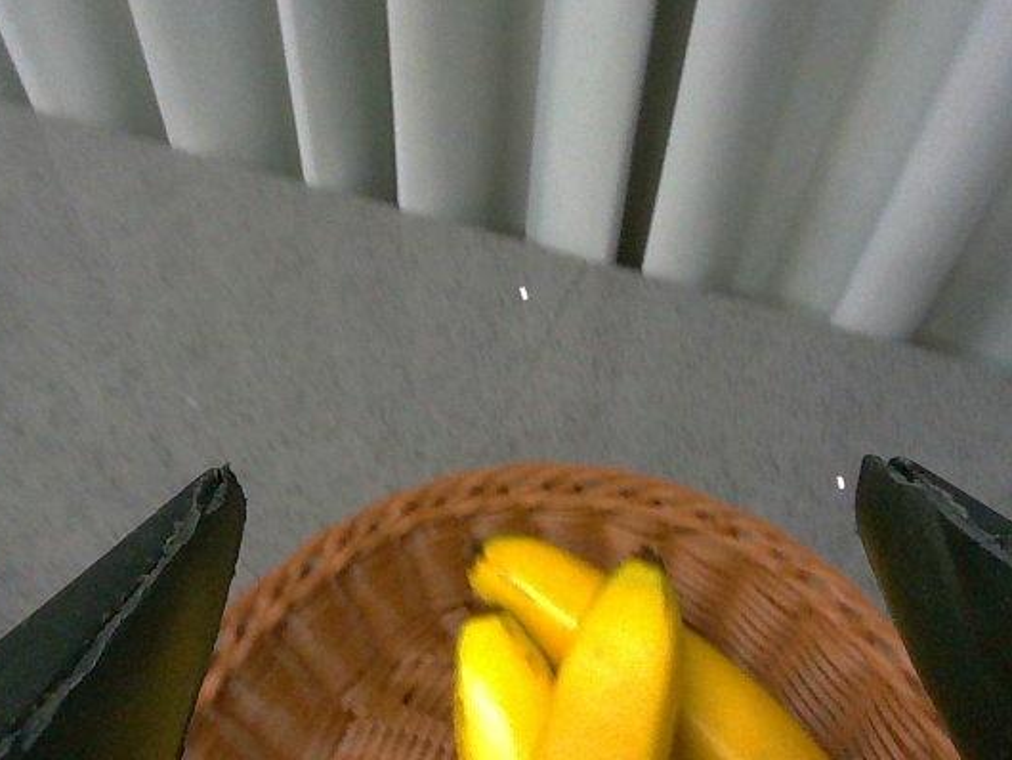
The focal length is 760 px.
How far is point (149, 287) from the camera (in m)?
0.46
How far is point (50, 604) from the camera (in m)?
0.07
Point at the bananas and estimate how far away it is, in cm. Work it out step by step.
Pixel: (608, 675)
Edge pixels: (568, 653), (681, 683)
Size in the image = √((681 - 568)² + (683 - 653)²) = 117 px
Actual size ≈ 3.3 cm
Distance = focal length × actual size / size in the image = 760 × 3.3 / 117 = 21.4 cm
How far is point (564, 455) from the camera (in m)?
0.37
